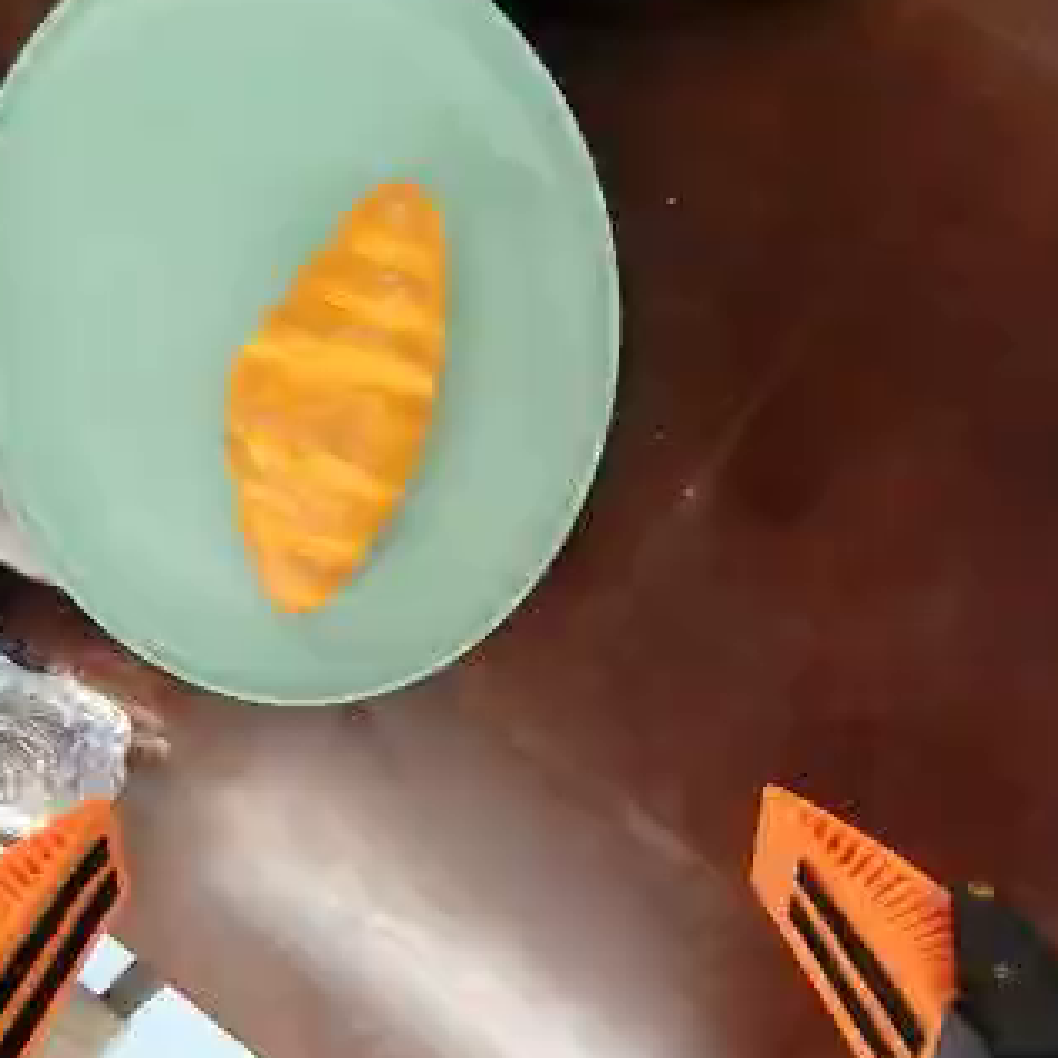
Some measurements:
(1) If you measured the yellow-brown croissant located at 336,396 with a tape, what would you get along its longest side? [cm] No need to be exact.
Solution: 14 cm
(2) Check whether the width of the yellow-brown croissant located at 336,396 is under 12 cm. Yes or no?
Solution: Yes
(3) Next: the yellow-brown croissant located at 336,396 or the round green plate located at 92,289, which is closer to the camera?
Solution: The yellow-brown croissant
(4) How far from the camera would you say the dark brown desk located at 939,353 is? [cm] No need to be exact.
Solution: 23 cm
